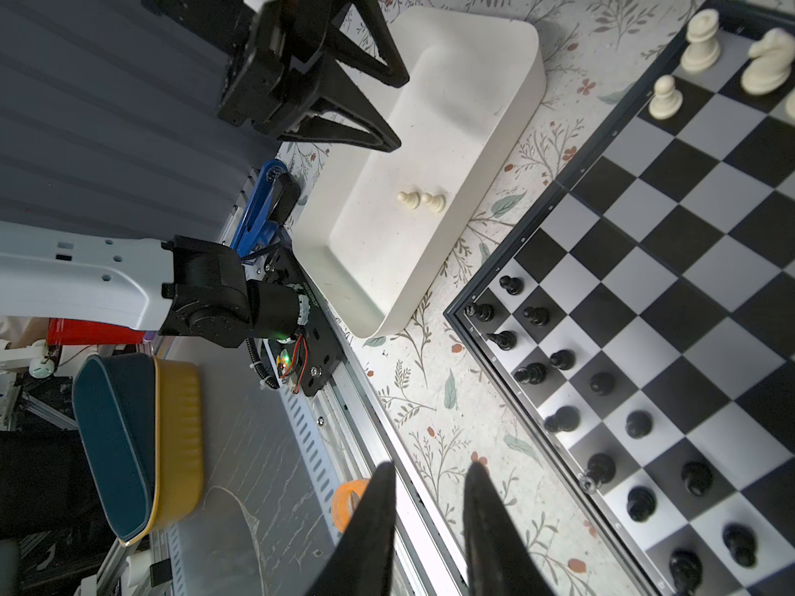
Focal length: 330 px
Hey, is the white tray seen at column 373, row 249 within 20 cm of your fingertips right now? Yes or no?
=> no
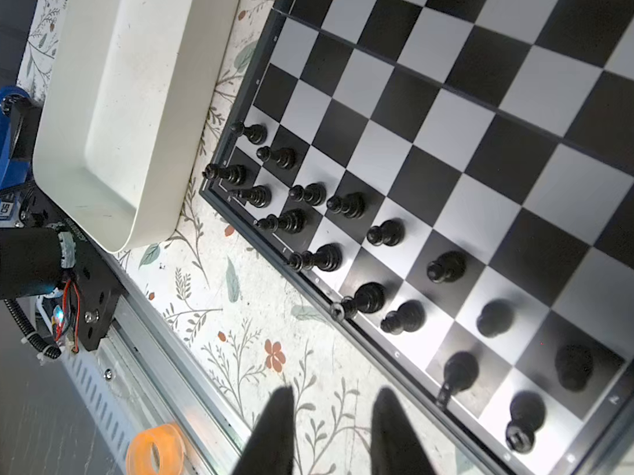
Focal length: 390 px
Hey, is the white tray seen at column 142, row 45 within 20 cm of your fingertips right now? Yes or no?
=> no
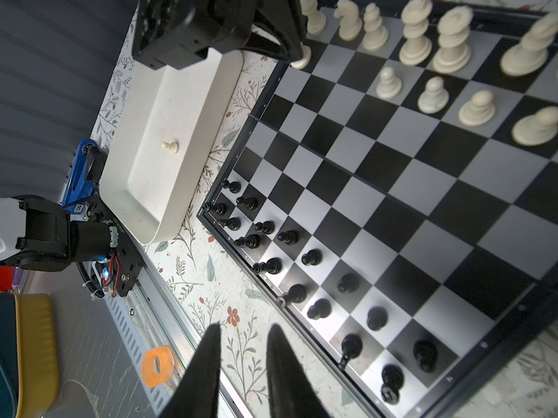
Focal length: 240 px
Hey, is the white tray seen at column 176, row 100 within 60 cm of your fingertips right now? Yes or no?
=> yes
